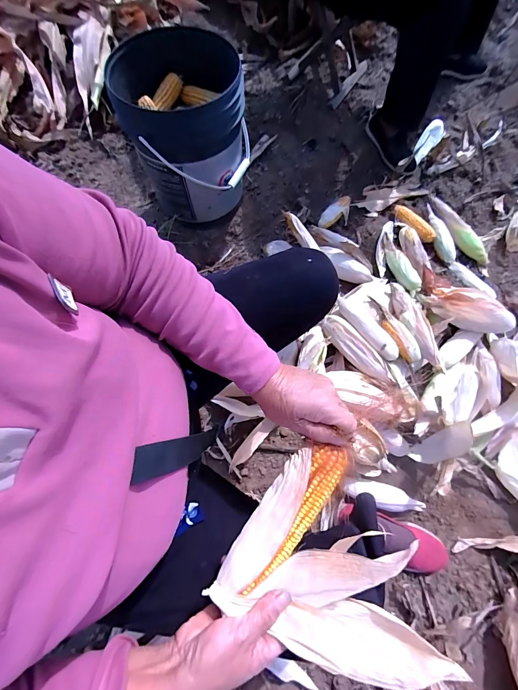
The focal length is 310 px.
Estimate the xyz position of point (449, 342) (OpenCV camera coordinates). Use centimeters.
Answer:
(51.9, -0.6, 84.5)

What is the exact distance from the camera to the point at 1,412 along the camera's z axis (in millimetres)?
176

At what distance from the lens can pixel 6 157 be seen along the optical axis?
0.713ft

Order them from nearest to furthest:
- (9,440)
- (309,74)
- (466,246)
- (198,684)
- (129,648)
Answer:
(9,440) < (198,684) < (129,648) < (466,246) < (309,74)

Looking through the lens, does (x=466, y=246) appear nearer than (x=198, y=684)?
No

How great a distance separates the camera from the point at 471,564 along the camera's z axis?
72.7 cm

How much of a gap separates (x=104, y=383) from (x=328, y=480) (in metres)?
0.237

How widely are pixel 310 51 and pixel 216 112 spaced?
37.78 inches

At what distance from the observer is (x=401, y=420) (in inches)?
29.11

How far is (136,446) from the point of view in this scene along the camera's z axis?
0.942 feet

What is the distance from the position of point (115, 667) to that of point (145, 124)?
0.888 meters

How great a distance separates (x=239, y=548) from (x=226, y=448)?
489 mm

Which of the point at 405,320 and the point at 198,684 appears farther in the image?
the point at 405,320

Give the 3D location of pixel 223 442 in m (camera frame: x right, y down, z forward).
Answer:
(-0.092, 0.254, 0.806)

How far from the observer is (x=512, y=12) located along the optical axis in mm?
1407

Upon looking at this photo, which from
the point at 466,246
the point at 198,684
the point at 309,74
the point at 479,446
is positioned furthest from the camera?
the point at 309,74

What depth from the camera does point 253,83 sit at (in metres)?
1.192

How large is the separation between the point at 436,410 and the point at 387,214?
26.71 inches

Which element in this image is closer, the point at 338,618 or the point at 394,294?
the point at 338,618

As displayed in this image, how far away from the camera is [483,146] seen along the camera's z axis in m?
1.181

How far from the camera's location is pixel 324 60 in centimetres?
121.6

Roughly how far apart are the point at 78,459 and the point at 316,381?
23.0 centimetres

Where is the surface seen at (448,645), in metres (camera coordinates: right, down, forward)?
(0.419, 0.666, 0.684)
